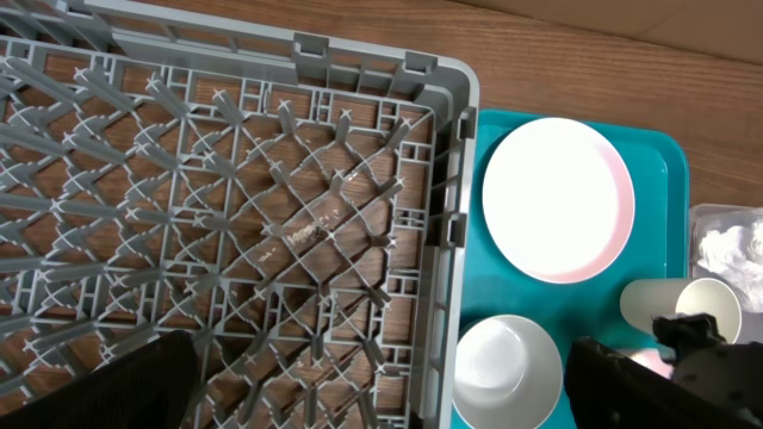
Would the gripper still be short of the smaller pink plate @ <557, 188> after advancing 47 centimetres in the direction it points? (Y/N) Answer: N
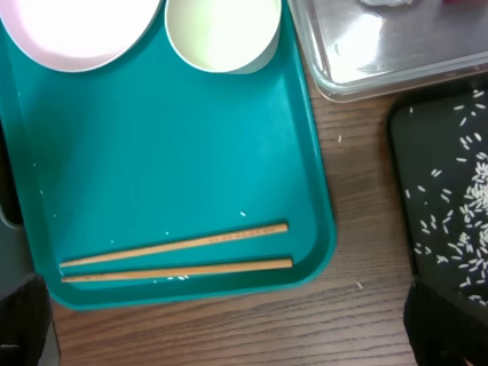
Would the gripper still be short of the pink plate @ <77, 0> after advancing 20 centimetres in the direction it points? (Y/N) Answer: Y
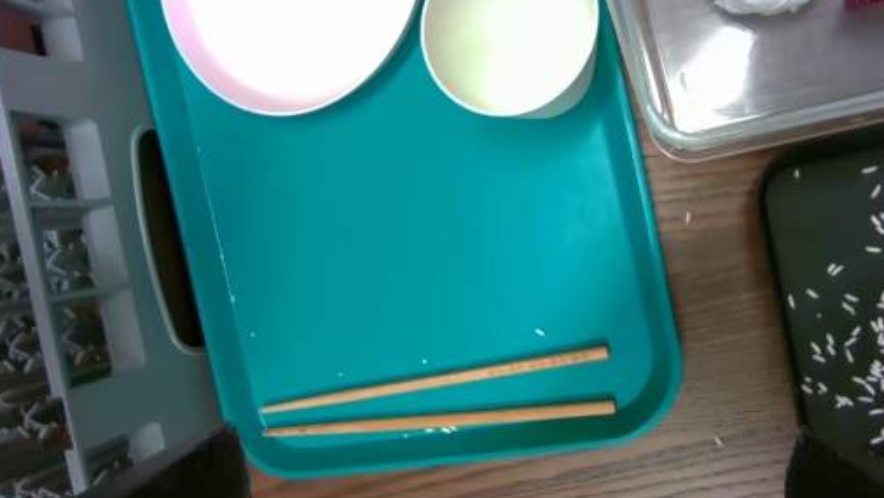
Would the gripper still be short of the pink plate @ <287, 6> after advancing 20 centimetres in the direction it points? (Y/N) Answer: Y
